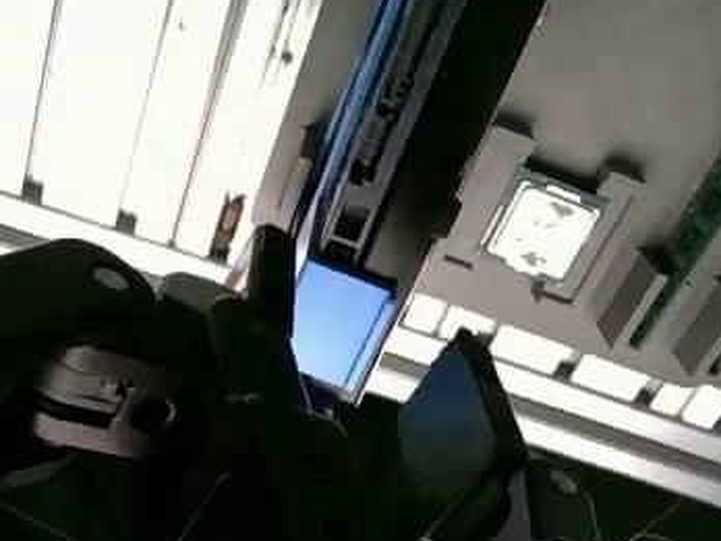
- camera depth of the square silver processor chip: 309mm.
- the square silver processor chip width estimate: 33mm.
